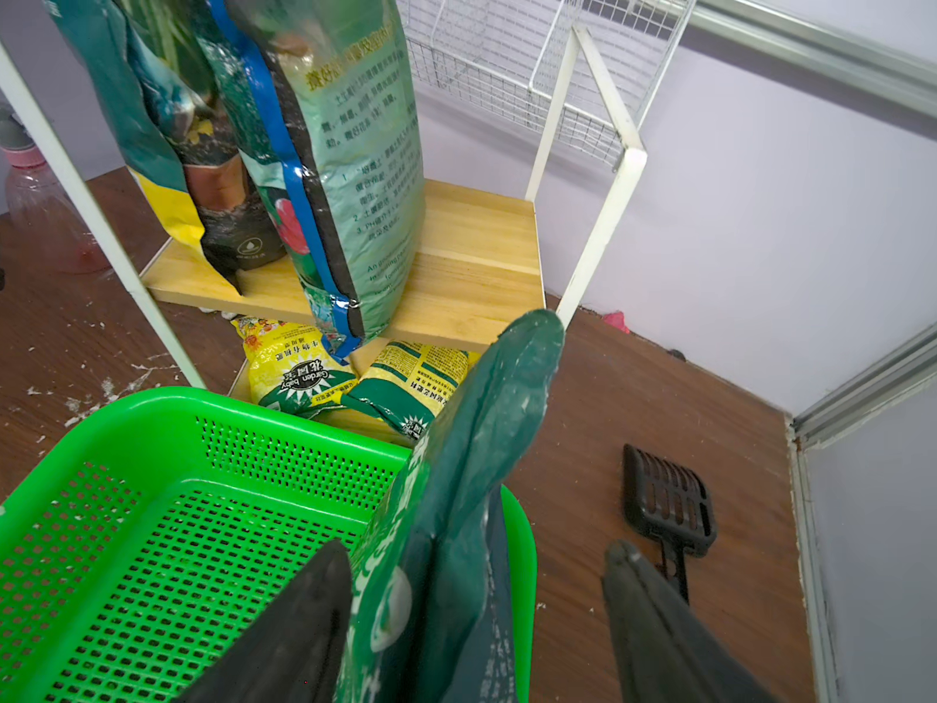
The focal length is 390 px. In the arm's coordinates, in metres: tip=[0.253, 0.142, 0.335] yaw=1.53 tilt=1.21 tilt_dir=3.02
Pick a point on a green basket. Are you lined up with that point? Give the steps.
Green basket: at (145, 543)
Spot straight below the gripper: (394, 678)
Offset right in the image ~ -0.226 m
Offset up in the image ~ 0.081 m
Image right, in the arm's axes = (cos(yaw), sin(yaw)) = (cos(1.53), sin(1.53)) = (0.041, 0.999)
Image up, in the arm's axes = (-sin(yaw), cos(yaw)) = (-0.999, 0.041)
Move = offset right * image right + offset up * image up = -0.226 * (0.041, 0.999) + 0.081 * (-0.999, 0.041) = (-0.090, -0.222) m
Target = tip + move = (0.253, 0.142) + (-0.090, -0.222) = (0.163, -0.080) m
Length of the move = sqrt((-0.090)**2 + (-0.222)**2) = 0.240 m
Lined up (within 0.02 m)? 0.240 >= 0.02, so no
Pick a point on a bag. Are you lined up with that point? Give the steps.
Bag: at (164, 108)
Spot straight below the gripper: (394, 678)
Offset right in the image ~ -0.151 m
Offset up in the image ~ 0.172 m
Image right, in the arm's axes = (cos(yaw), sin(yaw)) = (cos(1.53), sin(1.53)) = (0.041, 0.999)
Image up, in the arm's axes = (-sin(yaw), cos(yaw)) = (-0.999, 0.041)
Move = offset right * image right + offset up * image up = -0.151 * (0.041, 0.999) + 0.172 * (-0.999, 0.041) = (-0.178, -0.144) m
Target = tip + move = (0.253, 0.142) + (-0.178, -0.144) = (0.075, -0.002) m
Length of the move = sqrt((-0.178)**2 + (-0.144)**2) = 0.229 m
Lined up (within 0.02 m)? 0.229 >= 0.02, so no
